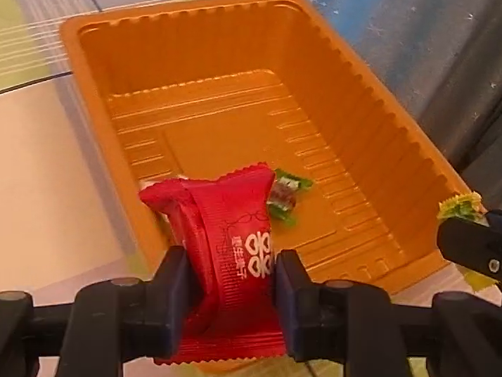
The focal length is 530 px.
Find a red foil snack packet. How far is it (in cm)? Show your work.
Position in the image: (219, 219)
Endpoints: (206, 181), (236, 358)
Span in the image = √((236 − 206)² + (358 − 181)²) = 180 px
Physical span ≈ 5.4 cm
Distance from the camera = focal length × physical span ÷ span in the image = 530 × 5.4 ÷ 180 = 15.9 cm
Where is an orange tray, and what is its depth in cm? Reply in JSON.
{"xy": [204, 89], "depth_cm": 44.8}
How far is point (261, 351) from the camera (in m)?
0.143
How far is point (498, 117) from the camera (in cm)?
132.0
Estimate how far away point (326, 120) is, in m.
0.432
